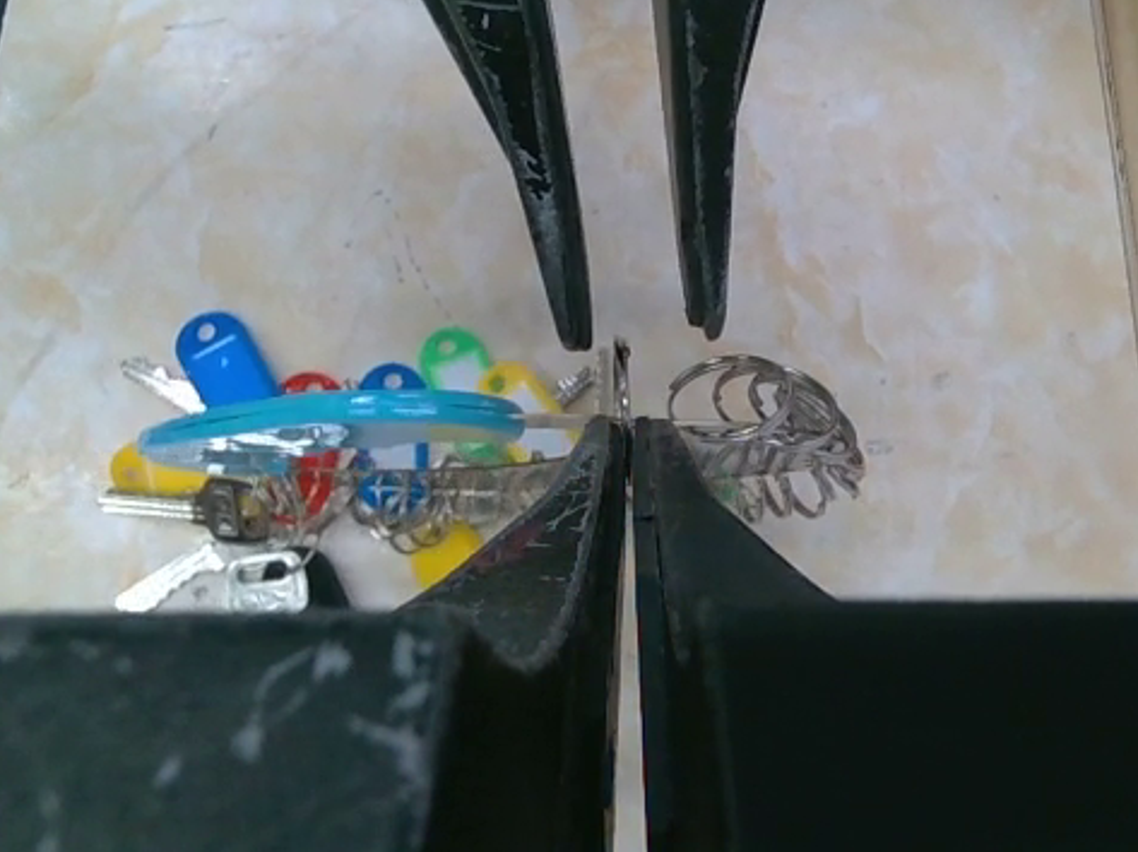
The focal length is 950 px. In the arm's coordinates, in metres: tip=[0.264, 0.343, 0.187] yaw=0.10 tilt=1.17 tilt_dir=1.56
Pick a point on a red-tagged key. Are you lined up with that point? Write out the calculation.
Red-tagged key: at (316, 484)
Spot straight below the gripper: (510, 512)
Error right in the picture: about -0.061 m
Error up in the picture: about 0.007 m
Picture right, in the arm's axes = (cos(yaw), sin(yaw)) = (cos(0.10), sin(0.10)) = (0.995, 0.100)
Picture up, in the arm's axes = (-sin(yaw), cos(yaw)) = (-0.100, 0.995)
Move = error right * picture right + error up * picture up = -0.061 * (0.995, 0.100) + 0.007 * (-0.100, 0.995) = (-0.061, 0.001) m
New position = tip + move = (0.264, 0.343) + (-0.061, 0.001) = (0.203, 0.344) m
Distance to move = sqrt((-0.061)^2 + 0.001^2) = 0.061 m
Lined up (within 0.02 m)? 0.061 >= 0.02, so no
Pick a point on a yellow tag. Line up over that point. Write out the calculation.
Yellow tag: at (123, 470)
Spot straight below the gripper: (510, 512)
Error right in the picture: about -0.119 m
Error up in the picture: about 0.010 m
Picture right, in the arm's axes = (cos(yaw), sin(yaw)) = (cos(0.10), sin(0.10)) = (0.995, 0.100)
Picture up, in the arm's axes = (-sin(yaw), cos(yaw)) = (-0.100, 0.995)
Move = error right * picture right + error up * picture up = -0.119 * (0.995, 0.100) + 0.010 * (-0.100, 0.995) = (-0.119, -0.002) m
New position = tip + move = (0.264, 0.343) + (-0.119, -0.002) = (0.145, 0.341) m
Distance to move = sqrt((-0.119)^2 + (-0.002)^2) = 0.119 m
Lined up already (within 0.02 m)? 0.119 >= 0.02, so no
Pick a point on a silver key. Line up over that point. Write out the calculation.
Silver key: at (184, 569)
Spot straight below the gripper: (510, 512)
Error right in the picture: about -0.097 m
Error up in the picture: about -0.018 m
Picture right, in the arm's axes = (cos(yaw), sin(yaw)) = (cos(0.10), sin(0.10)) = (0.995, 0.100)
Picture up, in the arm's axes = (-sin(yaw), cos(yaw)) = (-0.100, 0.995)
Move = error right * picture right + error up * picture up = -0.097 * (0.995, 0.100) + (-0.018) * (-0.100, 0.995) = (-0.095, -0.028) m
New position = tip + move = (0.264, 0.343) + (-0.095, -0.028) = (0.169, 0.315) m
Distance to move = sqrt((-0.095)^2 + (-0.028)^2) = 0.099 m
Lined up already (within 0.02 m)? 0.099 >= 0.02, so no
